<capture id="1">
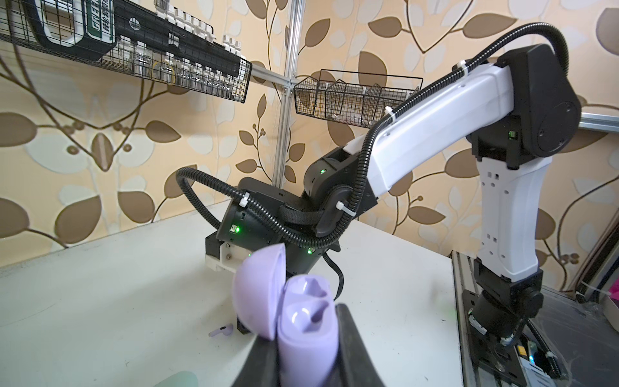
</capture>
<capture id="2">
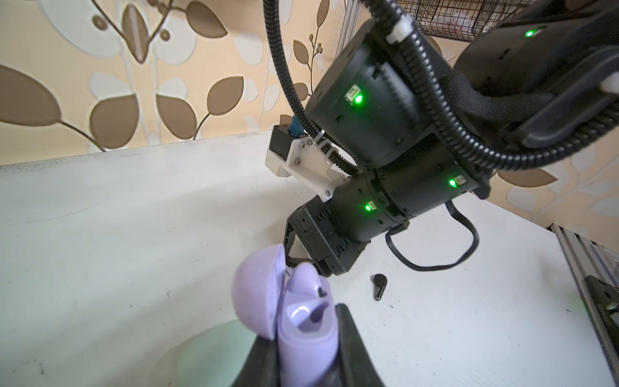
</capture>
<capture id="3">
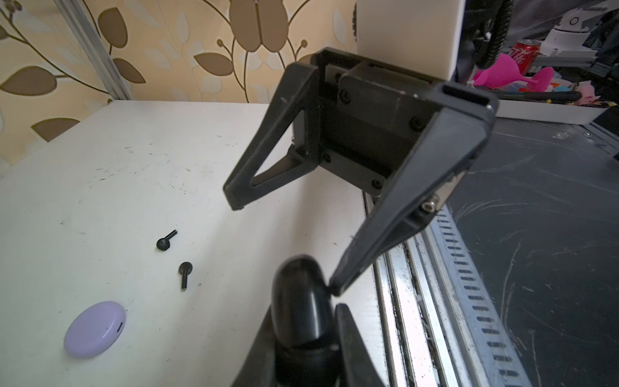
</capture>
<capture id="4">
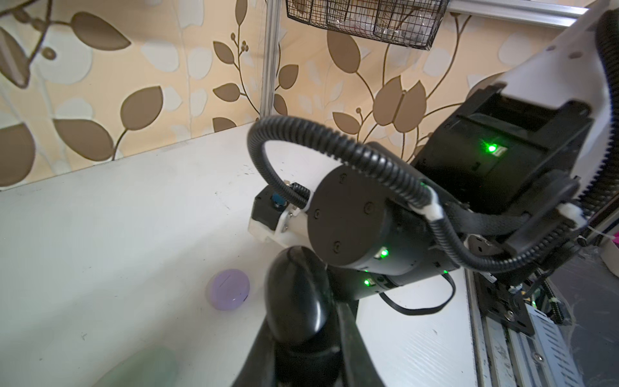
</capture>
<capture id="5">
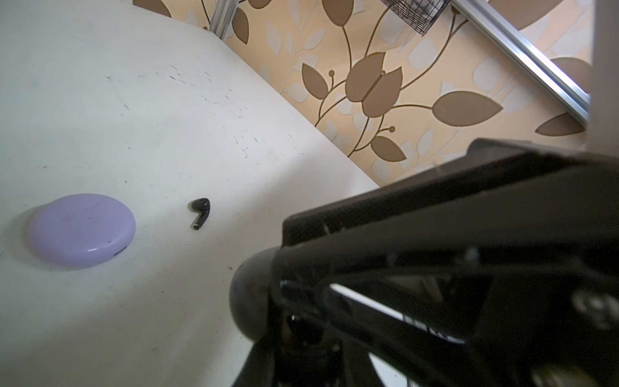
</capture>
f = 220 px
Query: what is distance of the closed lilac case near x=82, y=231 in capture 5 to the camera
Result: 5.4 inches
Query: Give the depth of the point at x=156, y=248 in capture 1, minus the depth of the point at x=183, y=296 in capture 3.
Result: 8.6 inches
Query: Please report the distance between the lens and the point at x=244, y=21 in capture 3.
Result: 21.9 inches
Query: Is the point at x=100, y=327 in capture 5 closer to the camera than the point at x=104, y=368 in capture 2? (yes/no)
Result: yes
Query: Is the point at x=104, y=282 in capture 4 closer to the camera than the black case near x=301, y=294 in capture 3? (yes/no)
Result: no
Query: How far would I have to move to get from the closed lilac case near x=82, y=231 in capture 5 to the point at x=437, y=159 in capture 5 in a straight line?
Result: 28.0 inches
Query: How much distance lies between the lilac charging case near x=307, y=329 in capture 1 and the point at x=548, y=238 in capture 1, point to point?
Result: 33.0 inches
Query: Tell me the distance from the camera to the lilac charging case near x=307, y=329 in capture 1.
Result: 2.7 inches
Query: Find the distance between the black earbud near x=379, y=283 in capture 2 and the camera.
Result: 10.6 inches
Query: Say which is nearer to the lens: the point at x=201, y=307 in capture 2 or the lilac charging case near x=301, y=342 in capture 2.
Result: the lilac charging case near x=301, y=342 in capture 2
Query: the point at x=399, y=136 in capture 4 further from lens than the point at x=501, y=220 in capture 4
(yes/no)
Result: yes
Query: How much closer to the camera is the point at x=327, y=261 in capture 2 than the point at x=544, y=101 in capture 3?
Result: 13.0 inches
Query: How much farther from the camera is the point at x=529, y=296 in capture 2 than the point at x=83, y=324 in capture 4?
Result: 3.5 inches
